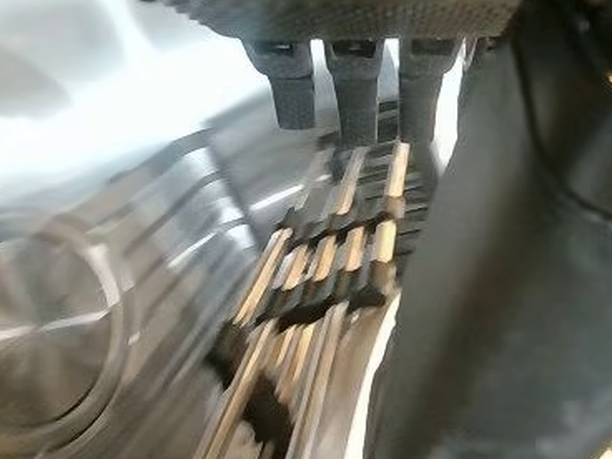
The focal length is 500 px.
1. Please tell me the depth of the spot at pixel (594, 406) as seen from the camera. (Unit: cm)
The camera is 6.9 centimeters from the spot at pixel (594, 406).
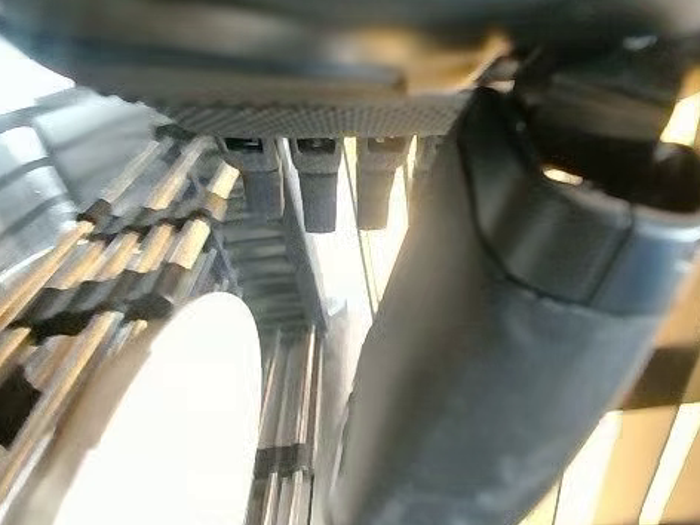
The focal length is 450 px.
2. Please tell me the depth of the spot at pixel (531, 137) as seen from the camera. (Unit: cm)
The camera is 5.4 centimeters from the spot at pixel (531, 137).
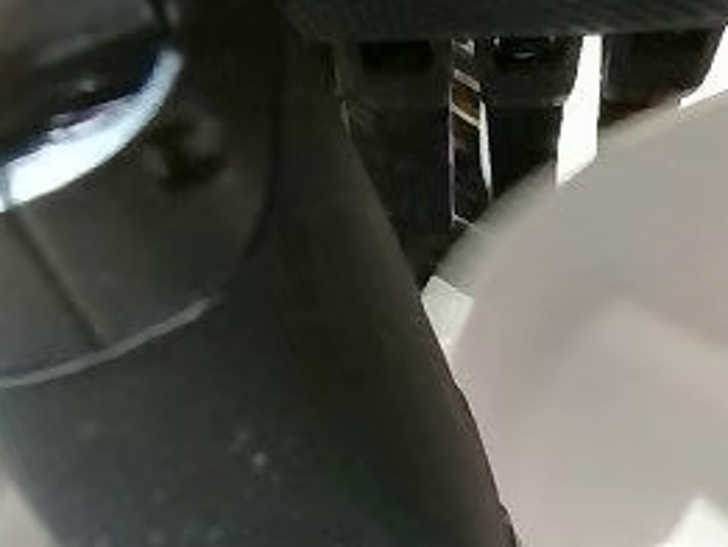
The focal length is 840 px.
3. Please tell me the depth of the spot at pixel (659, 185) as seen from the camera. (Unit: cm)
The camera is 13.9 centimeters from the spot at pixel (659, 185).
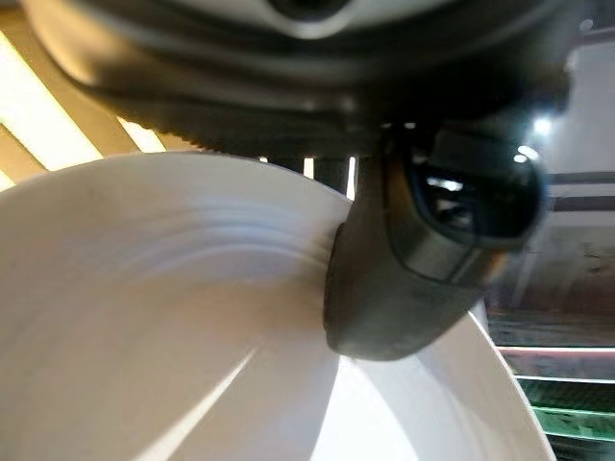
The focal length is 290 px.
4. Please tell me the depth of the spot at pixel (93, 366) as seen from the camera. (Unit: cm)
The camera is 8.8 centimeters from the spot at pixel (93, 366).
